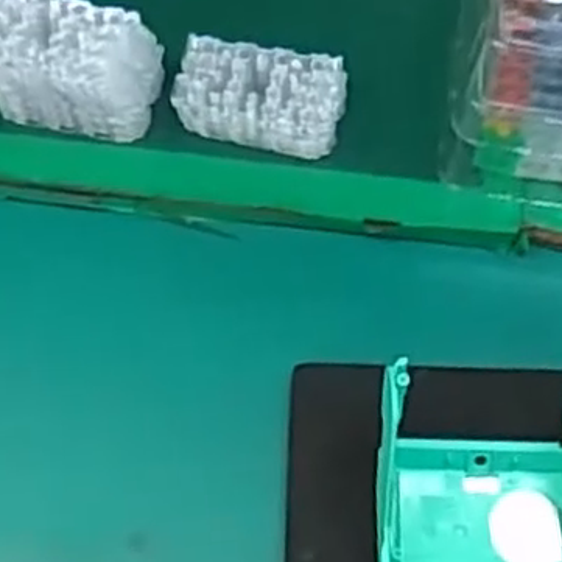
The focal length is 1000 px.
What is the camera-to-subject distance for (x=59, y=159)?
427mm

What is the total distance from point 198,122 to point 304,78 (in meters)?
0.047

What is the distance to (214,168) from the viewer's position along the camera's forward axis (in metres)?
0.432

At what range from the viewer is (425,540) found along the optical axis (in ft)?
1.161

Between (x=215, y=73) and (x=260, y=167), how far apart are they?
0.145ft

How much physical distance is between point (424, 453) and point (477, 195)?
114 millimetres

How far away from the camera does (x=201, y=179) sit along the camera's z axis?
1.402 feet

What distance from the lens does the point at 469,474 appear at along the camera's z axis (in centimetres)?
36.4

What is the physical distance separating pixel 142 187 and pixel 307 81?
82 mm

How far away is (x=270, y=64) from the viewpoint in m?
0.417

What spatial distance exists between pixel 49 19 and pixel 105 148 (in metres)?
0.058

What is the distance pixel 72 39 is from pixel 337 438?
184 mm

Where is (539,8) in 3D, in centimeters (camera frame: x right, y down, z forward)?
(10.7, -11.3, 42.1)

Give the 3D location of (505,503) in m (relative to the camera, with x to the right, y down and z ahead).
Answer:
(0.081, 0.081, 0.361)

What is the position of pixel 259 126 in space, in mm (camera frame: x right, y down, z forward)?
(-9, -62, 411)

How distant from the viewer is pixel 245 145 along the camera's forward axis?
42.3 centimetres

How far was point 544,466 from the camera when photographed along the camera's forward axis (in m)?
0.363

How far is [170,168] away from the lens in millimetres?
429
